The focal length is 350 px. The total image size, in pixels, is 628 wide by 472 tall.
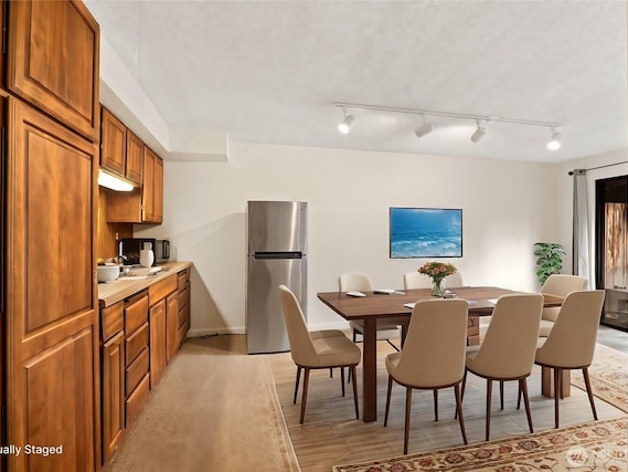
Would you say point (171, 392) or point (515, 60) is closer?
point (515, 60)

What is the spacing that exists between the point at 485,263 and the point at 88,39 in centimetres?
555

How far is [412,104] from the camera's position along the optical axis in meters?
3.23

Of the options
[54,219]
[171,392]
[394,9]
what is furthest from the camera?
[171,392]

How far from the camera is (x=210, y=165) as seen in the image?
4510 millimetres

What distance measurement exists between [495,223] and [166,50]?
511 cm

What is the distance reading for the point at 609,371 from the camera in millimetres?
3304

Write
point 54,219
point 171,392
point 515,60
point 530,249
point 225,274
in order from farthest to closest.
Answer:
point 530,249 > point 225,274 > point 171,392 > point 515,60 > point 54,219

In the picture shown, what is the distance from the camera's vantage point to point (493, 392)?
2.90m

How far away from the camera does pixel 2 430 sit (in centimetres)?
100

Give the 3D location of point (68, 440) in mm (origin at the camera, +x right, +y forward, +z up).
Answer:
(-929, 1324, -774)

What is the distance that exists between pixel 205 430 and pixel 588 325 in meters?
2.65

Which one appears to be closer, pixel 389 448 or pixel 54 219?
pixel 54 219

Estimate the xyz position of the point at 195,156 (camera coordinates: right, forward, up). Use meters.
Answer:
(-1.42, 4.21, 0.96)

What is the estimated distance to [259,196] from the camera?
4.64m

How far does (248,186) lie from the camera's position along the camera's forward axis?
461 cm

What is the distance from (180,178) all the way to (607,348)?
18.1 ft

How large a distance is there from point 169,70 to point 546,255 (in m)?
5.83

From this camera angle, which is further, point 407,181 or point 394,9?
point 407,181

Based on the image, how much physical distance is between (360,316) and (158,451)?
58.2 inches

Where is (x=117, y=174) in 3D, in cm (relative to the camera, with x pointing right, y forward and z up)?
(-166, 296, 52)

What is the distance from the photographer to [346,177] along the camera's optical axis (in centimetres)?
492

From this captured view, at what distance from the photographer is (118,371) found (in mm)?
2029
